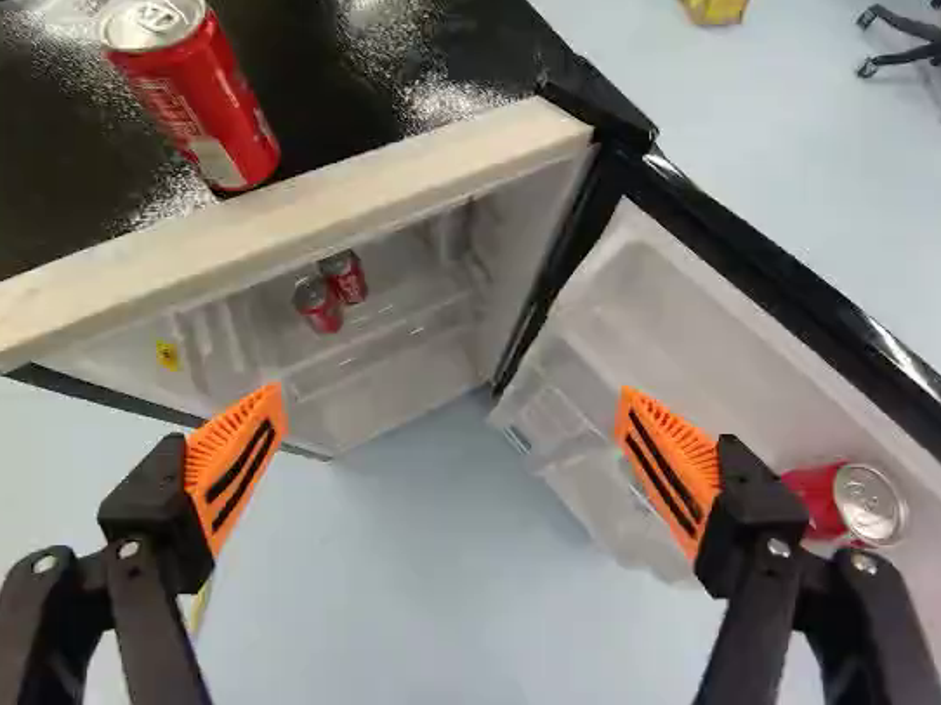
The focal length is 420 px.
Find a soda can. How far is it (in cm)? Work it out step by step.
Position in the image: (195, 87)
Opposite edges: (153, 118), (233, 54)
Size in the image = √((233 − 153)² + (118 − 54)²) = 102 px
Real size ≈ 5.7 cm
Distance = focal length × real size / size in the image = 420 × 5.7 / 102 = 23.5 cm
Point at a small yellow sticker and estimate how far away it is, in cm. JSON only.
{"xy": [169, 356], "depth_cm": 39.7}
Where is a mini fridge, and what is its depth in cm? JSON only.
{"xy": [280, 210], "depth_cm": 27.7}
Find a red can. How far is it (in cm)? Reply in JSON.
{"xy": [846, 506], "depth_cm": 27.2}
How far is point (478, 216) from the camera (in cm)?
61.2
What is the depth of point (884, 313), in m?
1.16
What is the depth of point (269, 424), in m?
0.16
